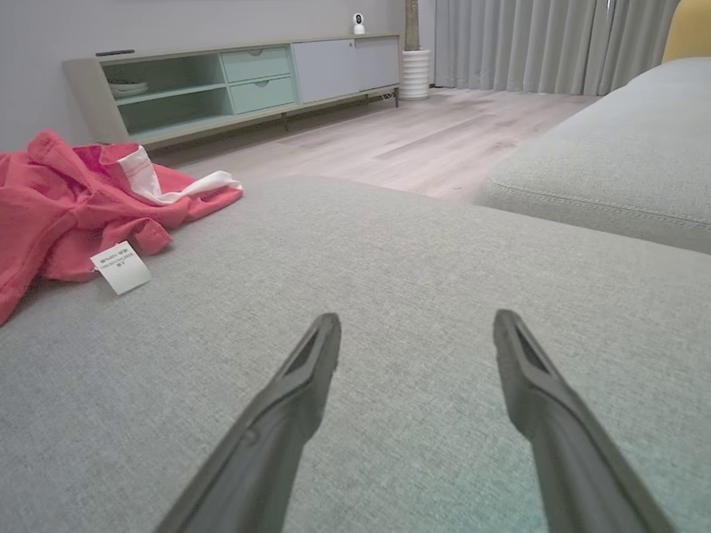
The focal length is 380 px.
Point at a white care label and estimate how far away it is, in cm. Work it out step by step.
Location: (120, 264)
Edge pixels: (109, 248), (134, 287)
Span in pixels = √((134 − 109)² + (287 − 248)²) = 46 px
True span ≈ 3.2 cm
Depth = focal length × true span ÷ span in pixels = 380 × 3.2 ÷ 46 = 26.4 cm
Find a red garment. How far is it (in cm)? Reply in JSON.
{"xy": [48, 206], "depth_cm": 26.5}
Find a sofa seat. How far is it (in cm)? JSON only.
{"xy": [708, 164], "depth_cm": 46.6}
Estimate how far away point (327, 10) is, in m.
2.59
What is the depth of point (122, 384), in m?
0.19
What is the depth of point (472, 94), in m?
3.40
